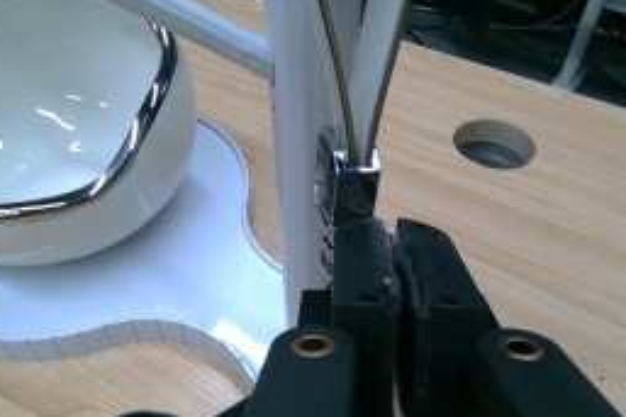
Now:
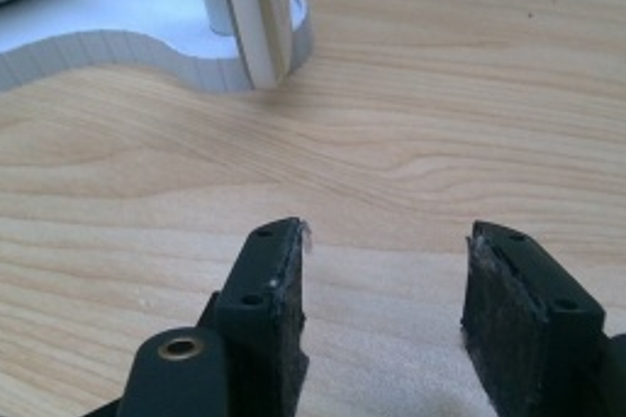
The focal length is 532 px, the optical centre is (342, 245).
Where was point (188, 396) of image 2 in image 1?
on the gripper
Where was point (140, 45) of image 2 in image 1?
[215, 343]
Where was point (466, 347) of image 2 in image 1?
out of view
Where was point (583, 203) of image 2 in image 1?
out of view
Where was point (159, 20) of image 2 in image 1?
[238, 322]
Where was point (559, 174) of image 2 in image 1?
out of view
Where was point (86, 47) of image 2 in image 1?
[162, 329]
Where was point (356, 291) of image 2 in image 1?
out of view
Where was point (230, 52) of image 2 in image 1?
hidden
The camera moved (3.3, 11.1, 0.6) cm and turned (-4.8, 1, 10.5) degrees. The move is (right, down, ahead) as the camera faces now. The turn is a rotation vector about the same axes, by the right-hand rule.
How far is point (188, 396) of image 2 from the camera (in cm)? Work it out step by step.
In image 1: it moves with the camera, so can't triangulate
Estimated depth ≈ 6.2 cm
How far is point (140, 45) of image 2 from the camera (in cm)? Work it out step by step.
In image 1: (215, 343)
Lens distortion: small
Corrected for the turn = (215, 343) rotated by (4.8, -1, -10.5) degrees = (223, 320)
Shift in y = 320 - 45 = 275 px
Pixels from centre = 320 - 245 = 75 px
Depth = (focal length × move down - pixels from centre × move ahead) / shift = (532 × 11.1 - 75 × 0.6) / 275 = (5905.2 - 45) / 275 = 5860.2 / 275 = 21.3 cm
